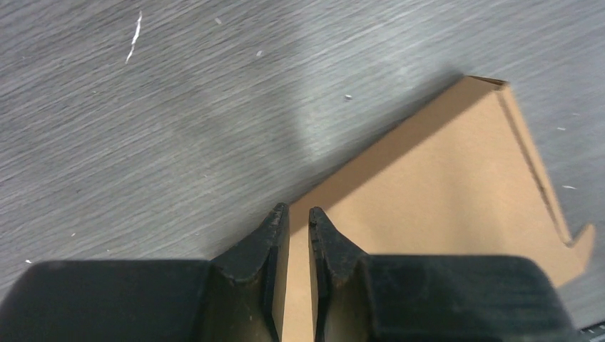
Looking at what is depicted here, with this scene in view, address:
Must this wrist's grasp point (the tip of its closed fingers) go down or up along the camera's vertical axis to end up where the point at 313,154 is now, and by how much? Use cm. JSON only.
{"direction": "up", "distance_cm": 2.9}

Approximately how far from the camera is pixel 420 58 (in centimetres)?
17.1

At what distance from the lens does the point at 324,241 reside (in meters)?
0.09

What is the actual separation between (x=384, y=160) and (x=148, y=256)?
0.17 m

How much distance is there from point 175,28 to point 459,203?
0.18 metres

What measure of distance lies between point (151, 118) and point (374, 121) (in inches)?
4.98

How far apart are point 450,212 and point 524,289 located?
0.529ft

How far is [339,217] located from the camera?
17.1cm

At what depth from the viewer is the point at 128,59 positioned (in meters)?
0.15

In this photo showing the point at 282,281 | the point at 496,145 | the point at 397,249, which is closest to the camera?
the point at 282,281

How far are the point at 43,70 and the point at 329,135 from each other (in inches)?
5.95

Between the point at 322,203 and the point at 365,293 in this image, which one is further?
the point at 322,203

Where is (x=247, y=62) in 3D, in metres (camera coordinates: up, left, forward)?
(0.058, 0.028, 0.161)

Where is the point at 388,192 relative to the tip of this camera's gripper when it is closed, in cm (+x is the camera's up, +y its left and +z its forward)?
(0.7, -5.0, 1.9)

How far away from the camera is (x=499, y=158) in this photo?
168 mm

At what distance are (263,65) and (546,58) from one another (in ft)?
0.55

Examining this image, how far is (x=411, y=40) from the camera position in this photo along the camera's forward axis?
167 millimetres

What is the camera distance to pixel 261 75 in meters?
0.17

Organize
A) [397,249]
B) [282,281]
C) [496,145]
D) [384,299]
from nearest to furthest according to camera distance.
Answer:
[384,299] → [282,281] → [496,145] → [397,249]

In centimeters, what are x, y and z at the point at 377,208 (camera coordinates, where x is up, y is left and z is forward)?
(-2.0, -4.2, 17.2)

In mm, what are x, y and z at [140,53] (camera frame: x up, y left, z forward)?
(60, 81, 153)

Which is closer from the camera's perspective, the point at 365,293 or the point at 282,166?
the point at 365,293

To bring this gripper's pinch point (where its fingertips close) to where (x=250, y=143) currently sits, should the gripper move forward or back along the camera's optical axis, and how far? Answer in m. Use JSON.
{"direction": "forward", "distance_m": 0.031}

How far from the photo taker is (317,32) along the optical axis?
0.16 metres

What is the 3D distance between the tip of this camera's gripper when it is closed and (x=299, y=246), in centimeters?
3.9

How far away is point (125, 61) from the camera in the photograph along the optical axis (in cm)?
15.4
